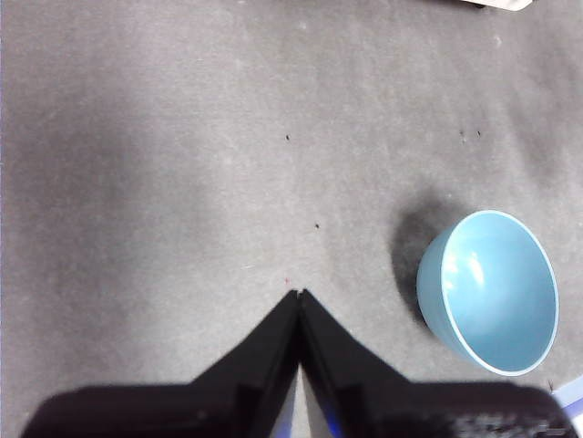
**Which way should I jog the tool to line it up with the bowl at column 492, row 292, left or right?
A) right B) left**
A

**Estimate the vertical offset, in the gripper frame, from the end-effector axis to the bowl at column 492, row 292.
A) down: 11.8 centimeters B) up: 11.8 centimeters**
A

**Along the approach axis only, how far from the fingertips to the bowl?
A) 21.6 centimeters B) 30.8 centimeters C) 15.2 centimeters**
A

